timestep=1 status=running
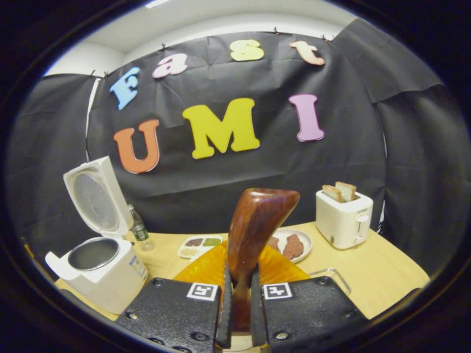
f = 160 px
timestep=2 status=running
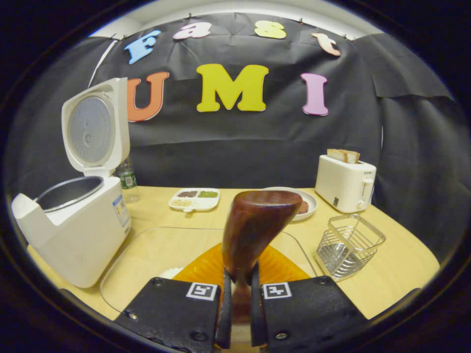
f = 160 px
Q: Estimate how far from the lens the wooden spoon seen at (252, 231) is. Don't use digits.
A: seven centimetres
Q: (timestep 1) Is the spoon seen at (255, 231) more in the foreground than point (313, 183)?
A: yep
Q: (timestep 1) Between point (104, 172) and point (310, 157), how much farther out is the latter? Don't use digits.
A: forty-nine centimetres
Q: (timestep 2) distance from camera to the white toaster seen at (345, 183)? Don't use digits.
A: thirty-seven centimetres
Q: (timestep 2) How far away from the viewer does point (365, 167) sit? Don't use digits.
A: thirty-five centimetres
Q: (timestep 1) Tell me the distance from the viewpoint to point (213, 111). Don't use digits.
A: seventy-four centimetres
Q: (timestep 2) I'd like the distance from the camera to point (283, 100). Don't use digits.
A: seventy centimetres
